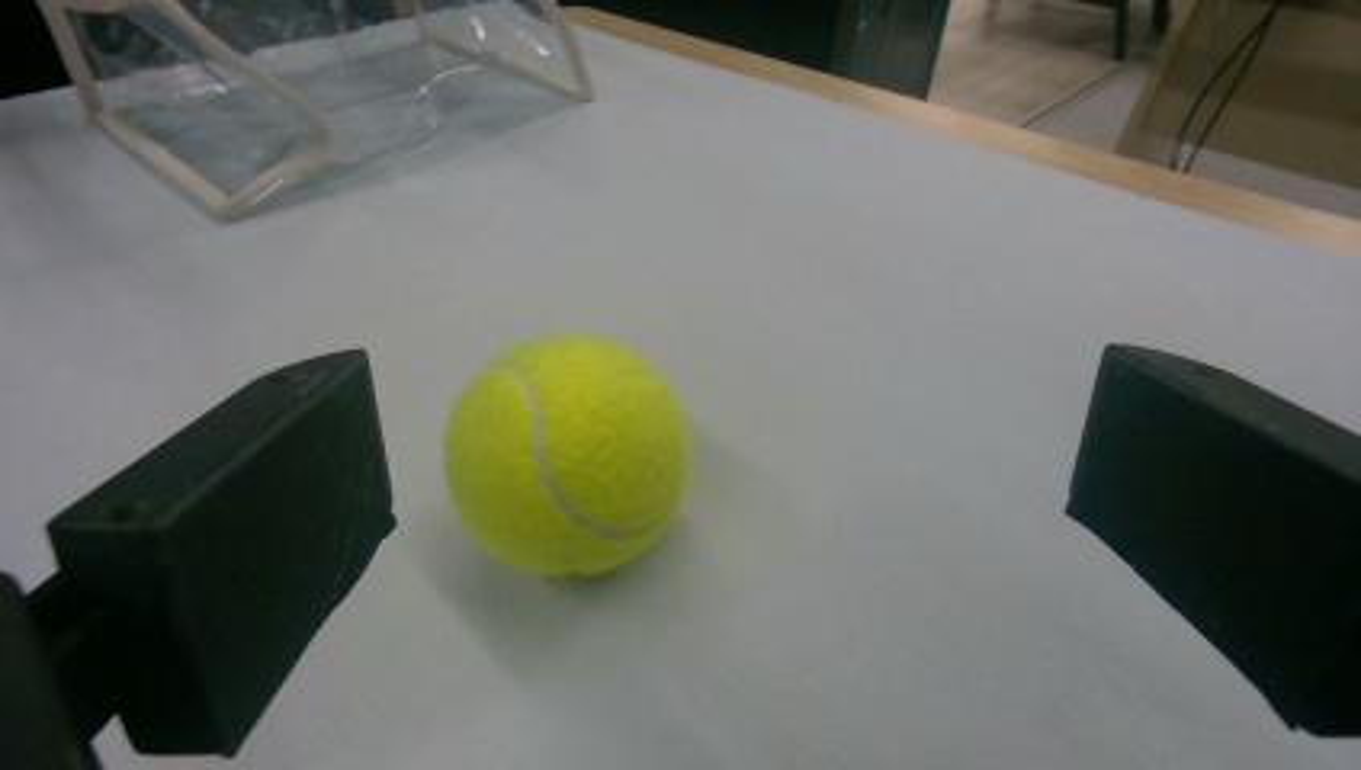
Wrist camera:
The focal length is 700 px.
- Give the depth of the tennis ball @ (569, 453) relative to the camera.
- About 16.4 cm.
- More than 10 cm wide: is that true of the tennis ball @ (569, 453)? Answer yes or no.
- No.
